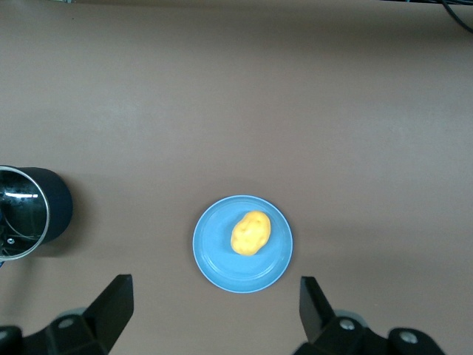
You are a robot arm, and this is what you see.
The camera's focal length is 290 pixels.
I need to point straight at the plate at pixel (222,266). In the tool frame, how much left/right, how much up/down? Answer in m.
left 0.019, then down 0.170

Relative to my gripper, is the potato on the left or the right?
right

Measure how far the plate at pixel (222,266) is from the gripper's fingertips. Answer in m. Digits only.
0.444

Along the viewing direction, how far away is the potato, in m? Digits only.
0.541

